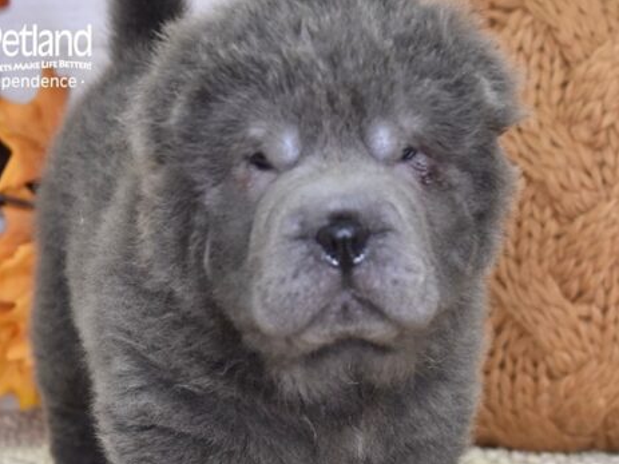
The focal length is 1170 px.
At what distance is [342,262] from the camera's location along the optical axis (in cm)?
117

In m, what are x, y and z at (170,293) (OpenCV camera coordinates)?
(-0.16, 0.07, 1.34)

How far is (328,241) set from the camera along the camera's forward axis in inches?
45.6

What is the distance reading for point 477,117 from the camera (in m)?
1.32

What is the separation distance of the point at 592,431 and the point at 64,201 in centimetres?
97

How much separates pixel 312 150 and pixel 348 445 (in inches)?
13.7

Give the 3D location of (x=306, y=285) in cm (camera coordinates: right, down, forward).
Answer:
(0, 5, 116)

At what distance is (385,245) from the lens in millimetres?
1170

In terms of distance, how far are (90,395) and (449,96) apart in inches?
31.8

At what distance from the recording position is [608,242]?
1.92 metres

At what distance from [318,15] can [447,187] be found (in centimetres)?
24

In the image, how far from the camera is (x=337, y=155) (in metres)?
1.24

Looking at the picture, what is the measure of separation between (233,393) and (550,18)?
3.11ft

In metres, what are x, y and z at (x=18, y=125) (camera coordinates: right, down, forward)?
(-0.56, -0.21, 2.25)

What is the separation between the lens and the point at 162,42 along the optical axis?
1568 mm

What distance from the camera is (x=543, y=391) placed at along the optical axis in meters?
1.98

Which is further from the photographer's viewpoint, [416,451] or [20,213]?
[20,213]

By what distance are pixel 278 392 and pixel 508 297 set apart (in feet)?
2.48

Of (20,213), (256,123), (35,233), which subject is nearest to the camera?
(256,123)

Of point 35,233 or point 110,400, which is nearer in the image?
point 110,400

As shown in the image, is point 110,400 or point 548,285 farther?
point 548,285

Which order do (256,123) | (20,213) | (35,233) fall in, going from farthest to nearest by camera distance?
1. (20,213)
2. (35,233)
3. (256,123)

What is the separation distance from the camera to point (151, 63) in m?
1.52
